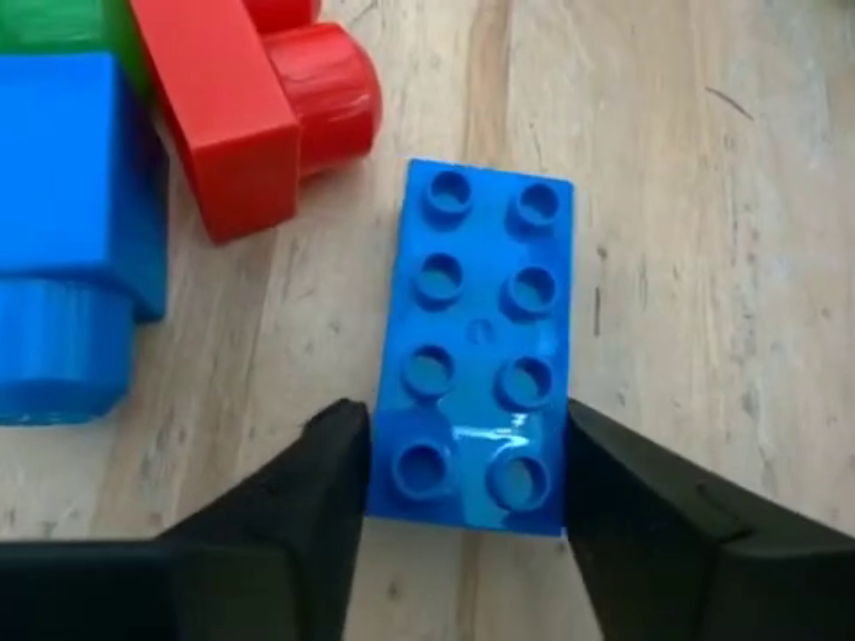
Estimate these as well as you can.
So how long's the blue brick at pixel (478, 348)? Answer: approx. 0.063 meters
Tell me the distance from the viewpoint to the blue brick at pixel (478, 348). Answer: approx. 0.099 meters
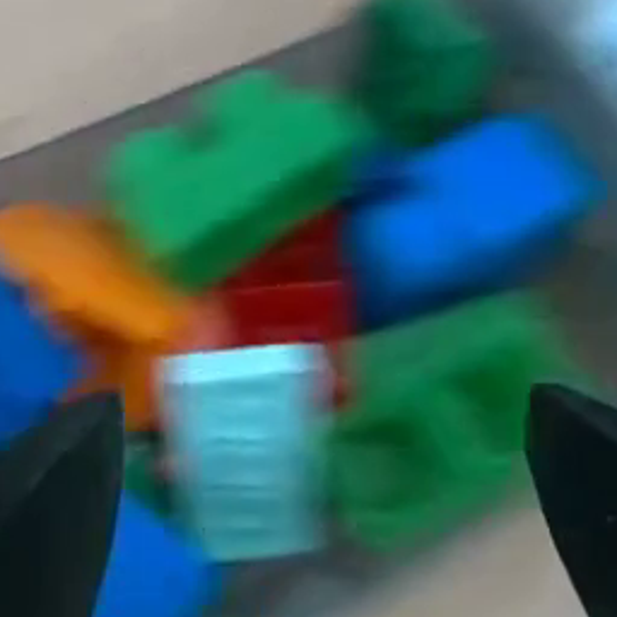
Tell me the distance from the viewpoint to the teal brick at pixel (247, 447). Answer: approx. 0.186 meters
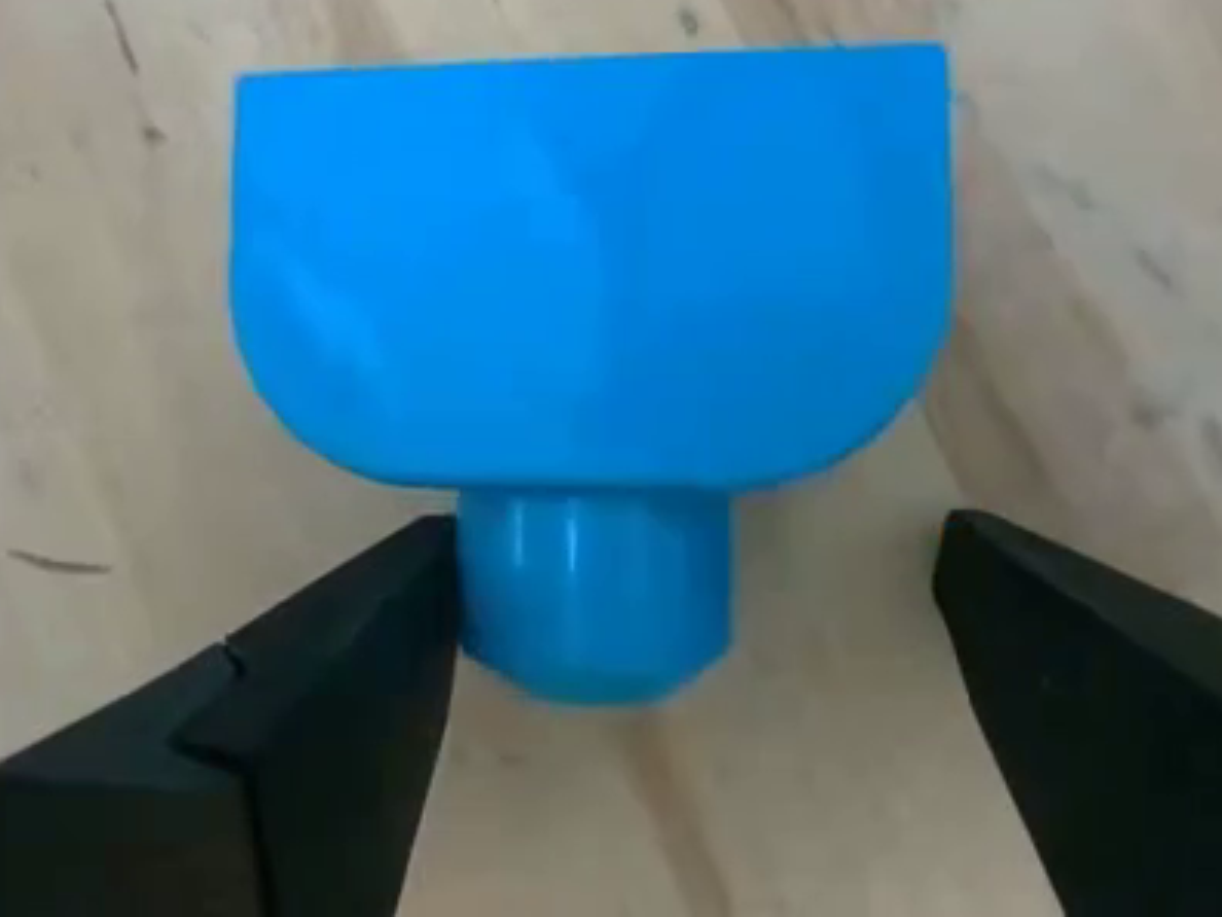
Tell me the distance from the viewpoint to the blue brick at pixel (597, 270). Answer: approx. 0.083 meters
